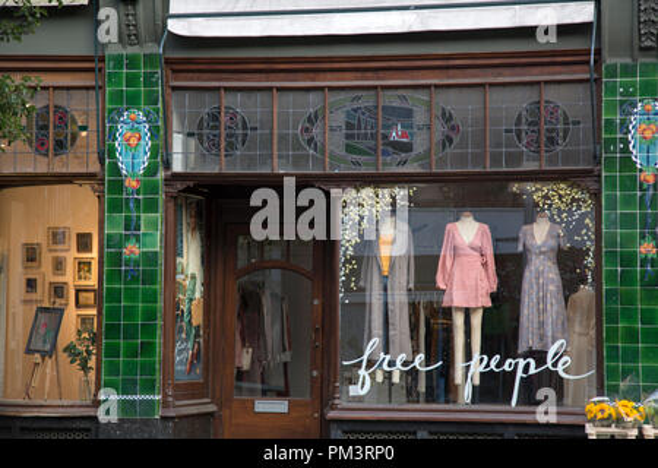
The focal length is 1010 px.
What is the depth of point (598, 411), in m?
9.422
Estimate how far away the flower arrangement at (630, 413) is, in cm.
935.9
